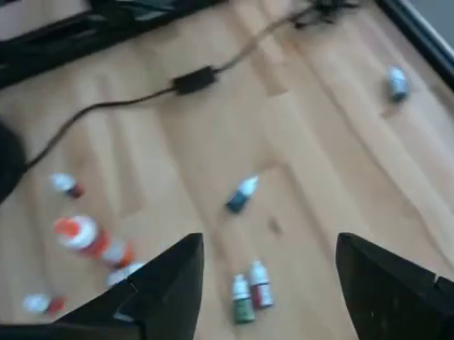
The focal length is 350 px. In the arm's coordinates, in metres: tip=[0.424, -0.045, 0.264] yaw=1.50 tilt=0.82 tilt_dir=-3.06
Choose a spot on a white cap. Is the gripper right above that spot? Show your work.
White cap: at (36, 302)
Spot straight below the gripper: (298, 327)
Gap right in the image ≈ -0.259 m
Gap up in the image ≈ 0.020 m
Image right, in the arm's axes = (cos(yaw), sin(yaw)) = (cos(1.50), sin(1.50)) = (0.071, 0.997)
Image up, in the arm's axes = (-sin(yaw), cos(yaw)) = (-0.997, 0.071)
Move = gap right × image right + gap up × image up = -0.259 × (0.071, 0.997) + 0.020 × (-0.997, 0.071) = (-0.038, -0.257) m
Goal = tip + move = (0.424, -0.045) + (-0.038, -0.257) = (0.386, -0.302) m
Distance to move = √((-0.038)² + (-0.257)²) = 0.260 m
Lined up (within 0.02 m)? 0.260 ≥ 0.02, so no
